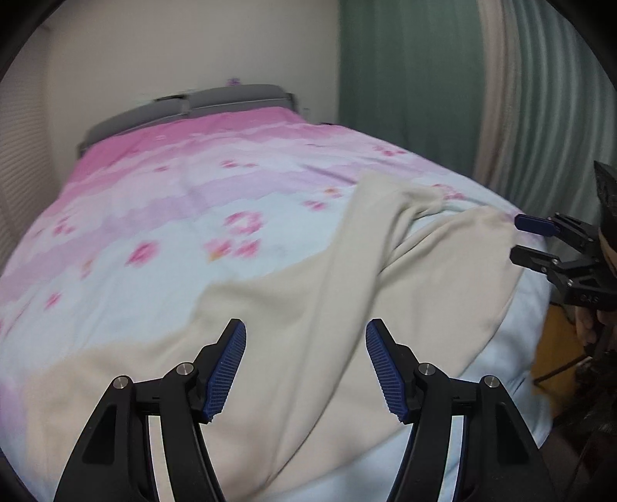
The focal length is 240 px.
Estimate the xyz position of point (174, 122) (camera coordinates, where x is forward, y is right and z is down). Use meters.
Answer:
(1.151, -0.856, -0.896)

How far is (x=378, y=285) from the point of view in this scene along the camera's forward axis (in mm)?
322

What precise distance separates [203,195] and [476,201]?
70.1cm

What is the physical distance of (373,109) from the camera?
5.647 feet

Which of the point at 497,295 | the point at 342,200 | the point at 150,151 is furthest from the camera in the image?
the point at 150,151

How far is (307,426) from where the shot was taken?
184 mm

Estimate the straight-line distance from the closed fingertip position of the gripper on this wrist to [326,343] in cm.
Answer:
14.0

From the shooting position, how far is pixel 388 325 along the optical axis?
0.904 feet

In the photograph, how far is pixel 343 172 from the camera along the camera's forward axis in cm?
59.1

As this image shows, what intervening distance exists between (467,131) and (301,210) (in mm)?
1513

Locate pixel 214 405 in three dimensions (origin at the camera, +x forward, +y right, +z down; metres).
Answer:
(0.067, -0.033, 0.050)

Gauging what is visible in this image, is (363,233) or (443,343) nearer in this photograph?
(443,343)

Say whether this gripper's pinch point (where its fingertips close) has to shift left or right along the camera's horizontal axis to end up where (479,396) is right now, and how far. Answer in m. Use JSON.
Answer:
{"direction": "right", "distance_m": 0.061}

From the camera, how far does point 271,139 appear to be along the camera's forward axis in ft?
2.78

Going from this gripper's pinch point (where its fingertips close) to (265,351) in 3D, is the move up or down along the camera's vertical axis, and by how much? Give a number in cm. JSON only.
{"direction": "down", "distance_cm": 6.4}

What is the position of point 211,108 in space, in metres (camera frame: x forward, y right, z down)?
(1.432, -0.741, -1.178)

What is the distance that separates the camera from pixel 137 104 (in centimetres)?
125.9

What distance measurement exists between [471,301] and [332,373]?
245 millimetres

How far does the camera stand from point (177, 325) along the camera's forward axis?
0.838 ft

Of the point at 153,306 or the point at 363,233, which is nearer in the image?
the point at 153,306

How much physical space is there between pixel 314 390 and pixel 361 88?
2.33m

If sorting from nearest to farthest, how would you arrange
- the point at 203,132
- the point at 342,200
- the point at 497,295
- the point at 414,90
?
the point at 497,295
the point at 342,200
the point at 203,132
the point at 414,90

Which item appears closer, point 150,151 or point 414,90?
point 150,151

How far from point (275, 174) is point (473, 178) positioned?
4.656ft

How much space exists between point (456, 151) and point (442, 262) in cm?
144.9

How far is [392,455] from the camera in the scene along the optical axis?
156 mm

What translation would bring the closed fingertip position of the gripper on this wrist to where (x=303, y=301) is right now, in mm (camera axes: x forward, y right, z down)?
(167, -5, 16)
